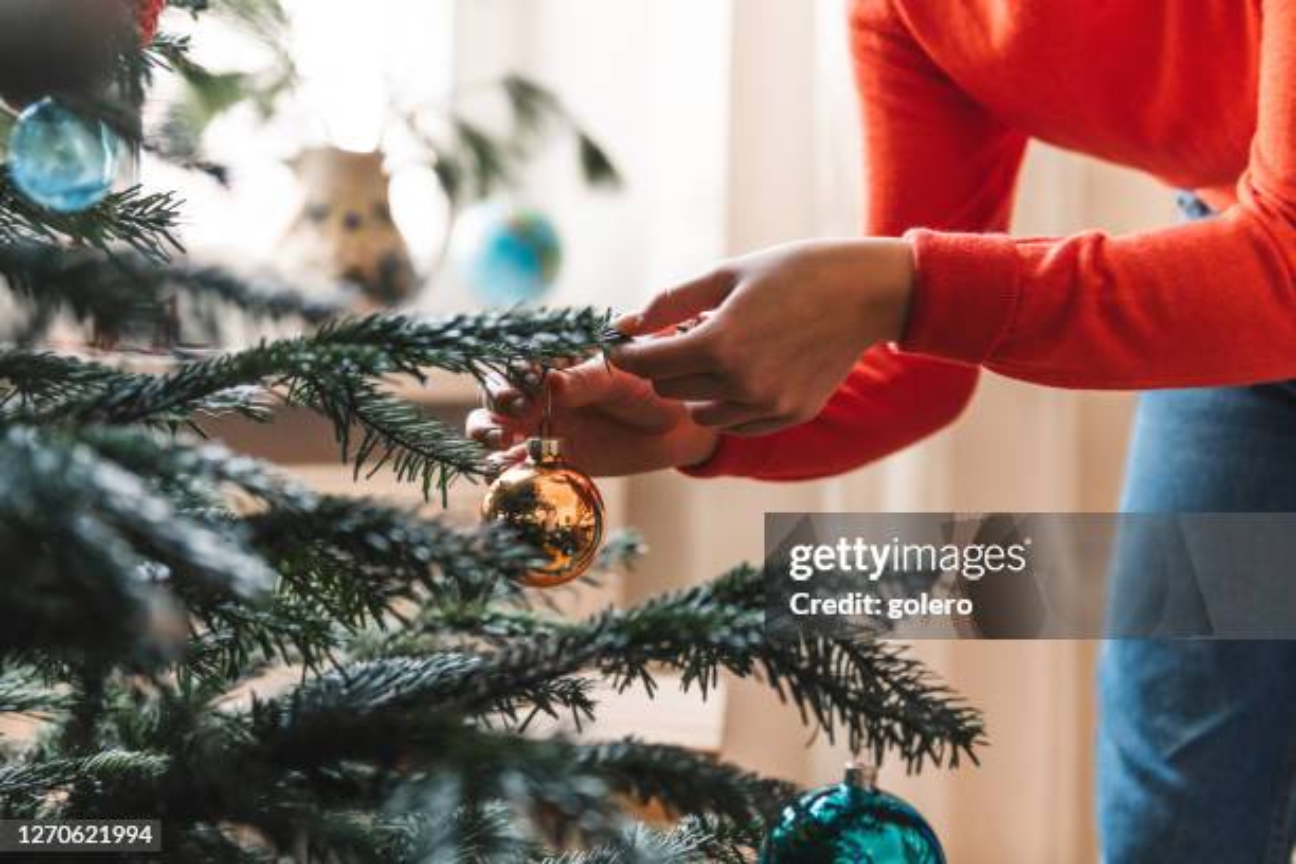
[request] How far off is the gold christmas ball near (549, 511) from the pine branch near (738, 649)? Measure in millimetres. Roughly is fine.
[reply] 162
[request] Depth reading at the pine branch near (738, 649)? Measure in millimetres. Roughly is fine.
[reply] 934
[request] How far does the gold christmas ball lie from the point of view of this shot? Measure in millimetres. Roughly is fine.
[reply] 1060
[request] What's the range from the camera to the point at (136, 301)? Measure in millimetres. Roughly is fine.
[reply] 823
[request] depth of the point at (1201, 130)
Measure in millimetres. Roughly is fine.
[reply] 1424
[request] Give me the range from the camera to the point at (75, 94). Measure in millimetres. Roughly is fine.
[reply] 871
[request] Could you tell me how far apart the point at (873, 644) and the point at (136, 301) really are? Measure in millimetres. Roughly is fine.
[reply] 364
